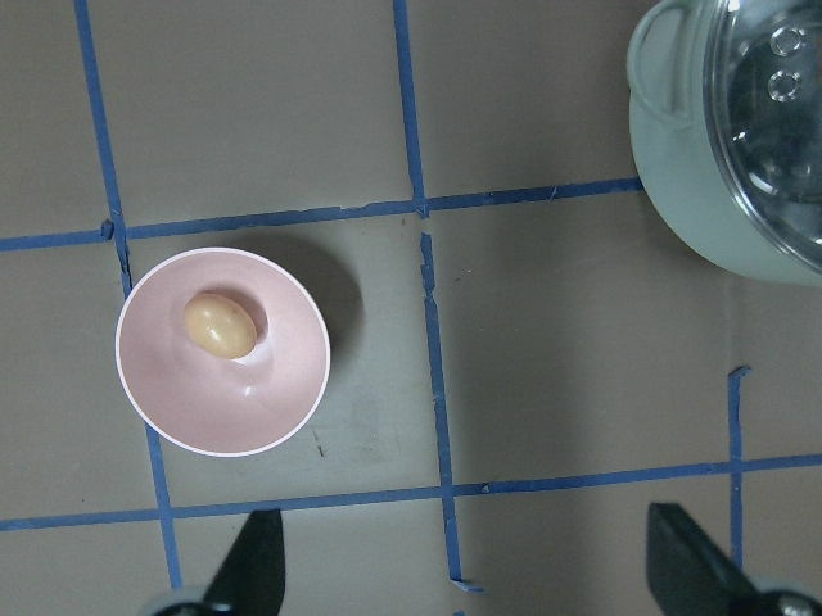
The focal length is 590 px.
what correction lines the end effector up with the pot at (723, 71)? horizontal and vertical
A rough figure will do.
6 inches right and 7 inches up
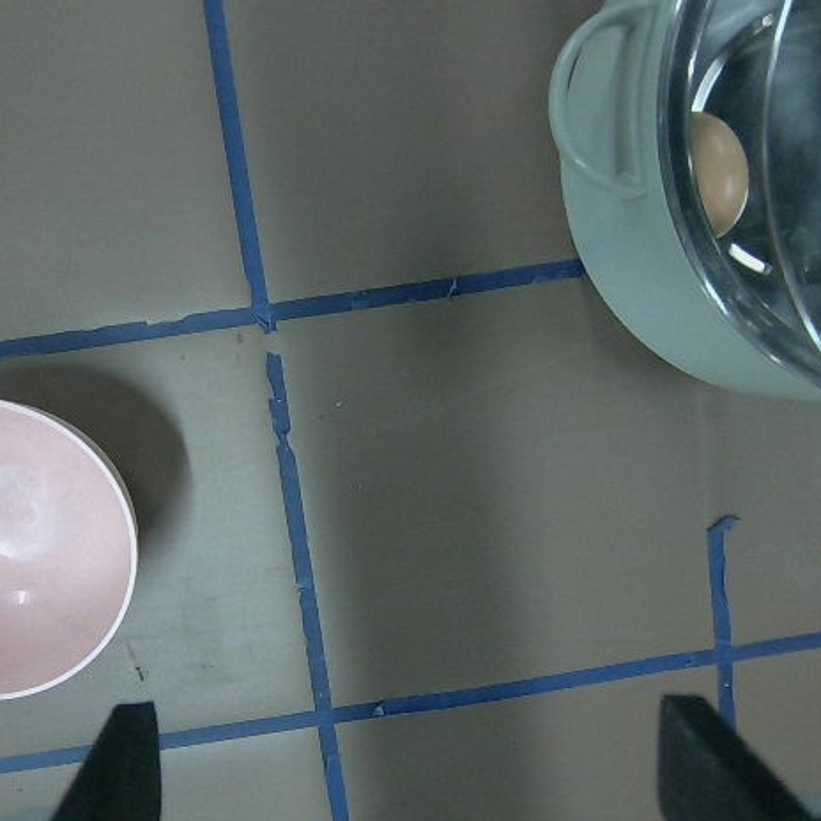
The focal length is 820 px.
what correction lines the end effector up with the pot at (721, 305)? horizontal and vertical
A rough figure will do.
5 inches right and 3 inches up
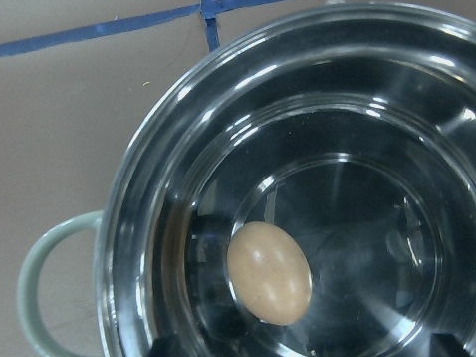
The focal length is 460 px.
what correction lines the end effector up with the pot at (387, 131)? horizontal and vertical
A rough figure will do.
2 inches right and 3 inches up
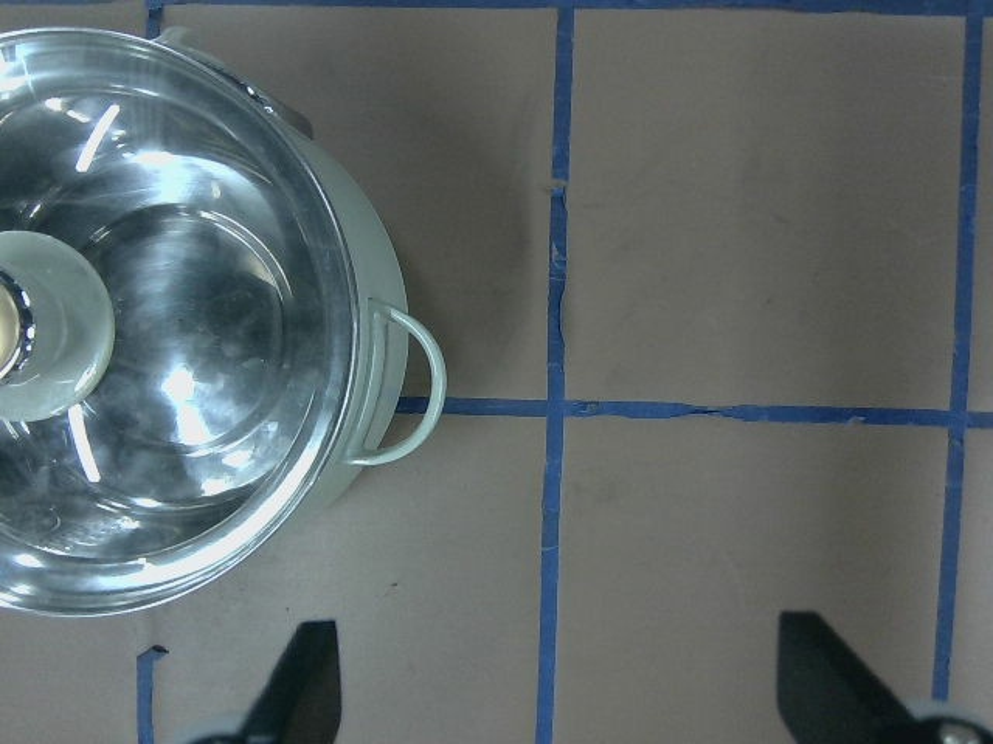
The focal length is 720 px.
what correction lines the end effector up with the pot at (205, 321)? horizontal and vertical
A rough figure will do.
6 inches left and 3 inches up
